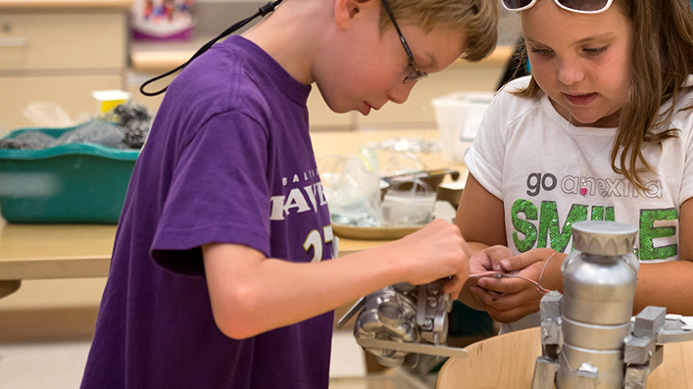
**Question:** Compute the depth difference, the spot at pixel 541,203 minus the spot at pixel 238,64. Answer in metres.
**Answer:** 0.31

**Question:** Checking: how far is the black eyeglasses at pixel 272,7 from my camera right now? Answer in metres.
**Answer:** 1.78

**Question:** Give the depth of the spot at pixel 544,183 relative to the camera. Answer in metres.
**Answer:** 2.05

**Question:** How far is the spot at pixel 247,151 from me, looking through this camera? Answer in metres.
**Answer:** 1.64

